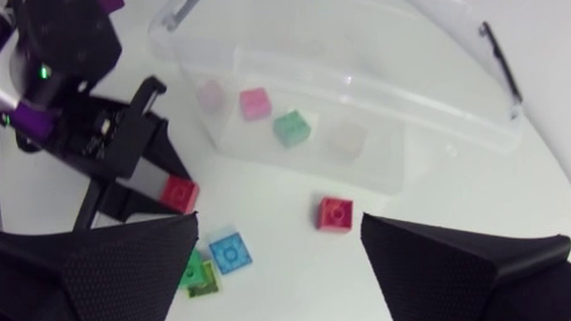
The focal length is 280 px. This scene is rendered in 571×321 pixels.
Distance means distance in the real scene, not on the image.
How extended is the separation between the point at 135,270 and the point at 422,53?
0.360 metres

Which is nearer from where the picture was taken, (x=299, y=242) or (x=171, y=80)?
(x=299, y=242)

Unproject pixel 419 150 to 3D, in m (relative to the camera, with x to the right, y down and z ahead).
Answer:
(0.179, -0.013, 0.346)

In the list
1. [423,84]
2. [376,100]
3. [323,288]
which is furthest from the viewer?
[423,84]

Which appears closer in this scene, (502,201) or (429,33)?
(429,33)

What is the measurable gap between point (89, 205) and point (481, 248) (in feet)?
0.798

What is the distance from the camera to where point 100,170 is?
0.532 ft

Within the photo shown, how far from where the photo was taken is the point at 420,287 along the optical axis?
7.2 centimetres

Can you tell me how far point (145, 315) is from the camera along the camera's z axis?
7.0 cm

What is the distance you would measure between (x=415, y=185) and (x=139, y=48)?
459 millimetres

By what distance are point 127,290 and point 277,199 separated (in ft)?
0.786

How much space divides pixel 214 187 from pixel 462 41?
33.0 cm

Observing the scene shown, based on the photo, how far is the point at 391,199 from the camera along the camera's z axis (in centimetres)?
31.0

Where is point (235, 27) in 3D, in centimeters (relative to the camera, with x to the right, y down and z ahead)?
(-5.5, -14.6, 28.2)

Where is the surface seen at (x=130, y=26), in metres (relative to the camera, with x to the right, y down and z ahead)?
(-0.285, -0.243, 0.416)

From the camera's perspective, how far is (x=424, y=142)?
0.353 m

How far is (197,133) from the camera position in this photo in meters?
0.327

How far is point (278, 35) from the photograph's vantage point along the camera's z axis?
1.110 ft

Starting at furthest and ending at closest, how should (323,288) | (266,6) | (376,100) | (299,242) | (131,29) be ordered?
(131,29) → (266,6) → (299,242) → (323,288) → (376,100)

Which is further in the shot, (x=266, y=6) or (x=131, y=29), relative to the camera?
(x=131, y=29)

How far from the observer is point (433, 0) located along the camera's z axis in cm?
24.6

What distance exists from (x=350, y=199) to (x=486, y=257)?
0.859ft

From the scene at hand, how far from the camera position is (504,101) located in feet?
0.588
